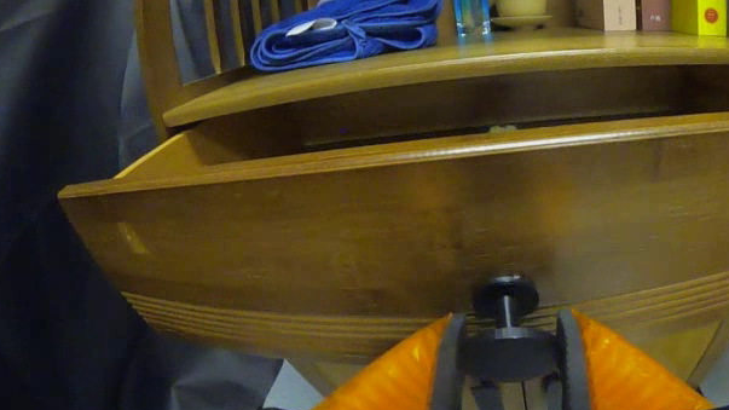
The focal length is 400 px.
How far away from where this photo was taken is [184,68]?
1.146 ft

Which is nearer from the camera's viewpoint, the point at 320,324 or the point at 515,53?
the point at 320,324

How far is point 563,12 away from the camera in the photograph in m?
0.47

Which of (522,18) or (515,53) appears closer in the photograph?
(515,53)

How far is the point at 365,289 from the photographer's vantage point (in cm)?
15.5

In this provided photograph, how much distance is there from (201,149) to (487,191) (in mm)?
279

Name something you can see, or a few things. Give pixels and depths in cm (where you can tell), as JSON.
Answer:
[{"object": "countertop", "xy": [495, 57], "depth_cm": 22.5}, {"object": "wooden drawer", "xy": [495, 217], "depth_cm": 12.5}, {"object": "small lidded cup", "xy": [519, 4], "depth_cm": 41.8}, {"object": "folded blue towel", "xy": [351, 29], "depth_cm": 32.6}, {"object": "dark knob", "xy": [508, 329]}]

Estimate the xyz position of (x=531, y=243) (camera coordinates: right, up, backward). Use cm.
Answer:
(5.6, -1.6, -12.7)

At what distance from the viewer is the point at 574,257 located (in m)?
0.13

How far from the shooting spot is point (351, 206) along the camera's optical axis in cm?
13.5

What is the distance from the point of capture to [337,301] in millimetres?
163

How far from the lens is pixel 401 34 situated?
0.34 metres

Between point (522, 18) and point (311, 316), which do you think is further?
point (522, 18)

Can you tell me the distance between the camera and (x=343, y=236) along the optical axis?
14.3cm

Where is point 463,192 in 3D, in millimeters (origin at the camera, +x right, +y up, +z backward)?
(31, 4, -122)

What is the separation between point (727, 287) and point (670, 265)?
40mm

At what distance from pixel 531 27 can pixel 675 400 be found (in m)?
0.52

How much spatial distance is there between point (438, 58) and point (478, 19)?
29.3cm
